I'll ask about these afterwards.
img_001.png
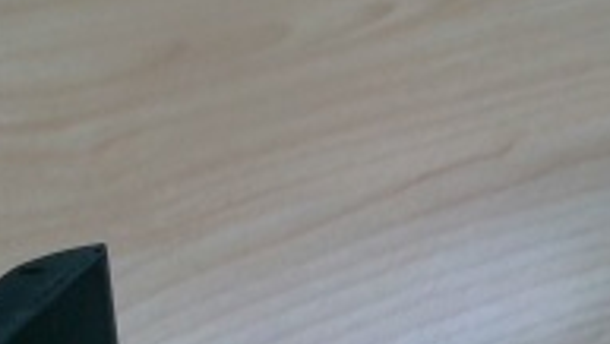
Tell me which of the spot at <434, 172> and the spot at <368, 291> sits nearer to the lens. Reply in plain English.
Should be the spot at <368, 291>.
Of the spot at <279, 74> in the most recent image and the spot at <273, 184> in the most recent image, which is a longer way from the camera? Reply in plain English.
the spot at <279, 74> in the most recent image
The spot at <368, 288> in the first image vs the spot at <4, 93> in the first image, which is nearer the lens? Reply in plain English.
It looks like the spot at <368, 288> in the first image is nearer.
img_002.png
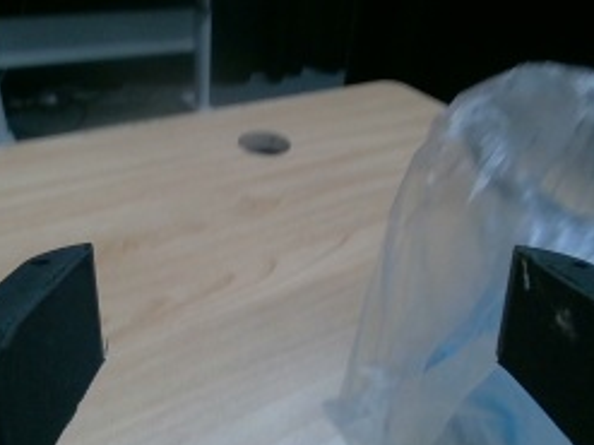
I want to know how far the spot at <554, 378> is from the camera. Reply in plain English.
I'd estimate 8.7 cm.
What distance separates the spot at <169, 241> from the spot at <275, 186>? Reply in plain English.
Looks like 11.3 cm.
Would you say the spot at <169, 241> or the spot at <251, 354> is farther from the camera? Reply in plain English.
My answer is the spot at <169, 241>.
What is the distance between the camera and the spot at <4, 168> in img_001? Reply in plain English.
Somewhere near 22.4 cm.
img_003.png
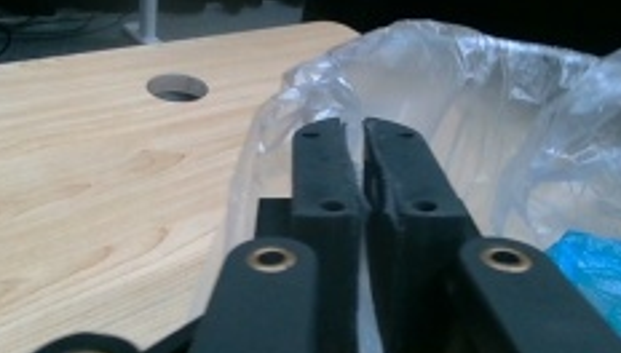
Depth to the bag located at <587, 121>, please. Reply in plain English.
About 20.7 cm.
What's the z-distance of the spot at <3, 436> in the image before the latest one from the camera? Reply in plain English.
Depth: 6.3 cm.
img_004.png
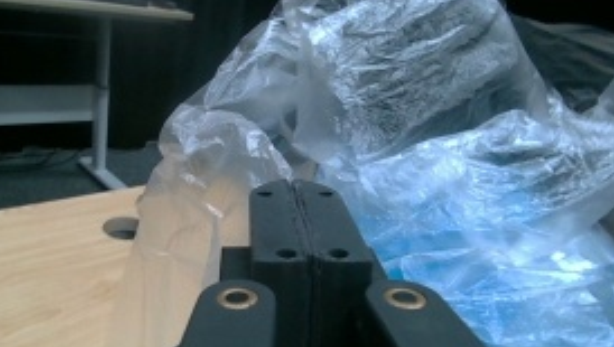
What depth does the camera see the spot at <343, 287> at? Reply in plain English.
About 8.1 cm.
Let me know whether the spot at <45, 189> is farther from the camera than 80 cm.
Yes
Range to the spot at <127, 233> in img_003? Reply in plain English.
32.4 cm or so.
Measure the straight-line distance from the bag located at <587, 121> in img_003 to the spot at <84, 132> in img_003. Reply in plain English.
Around 31.7 cm.
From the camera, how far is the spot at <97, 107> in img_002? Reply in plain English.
196.8 cm.
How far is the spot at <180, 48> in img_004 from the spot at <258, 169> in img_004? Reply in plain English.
roughly 229.1 cm
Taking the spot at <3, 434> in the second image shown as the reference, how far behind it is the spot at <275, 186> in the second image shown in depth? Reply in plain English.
By about 36.8 cm.
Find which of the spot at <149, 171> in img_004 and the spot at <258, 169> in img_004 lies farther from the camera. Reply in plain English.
The spot at <149, 171> in img_004, I'd say.
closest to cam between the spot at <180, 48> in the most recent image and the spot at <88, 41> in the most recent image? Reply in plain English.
the spot at <88, 41> in the most recent image
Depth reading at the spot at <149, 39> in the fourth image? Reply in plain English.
It's roughly 213.9 cm from the lens.
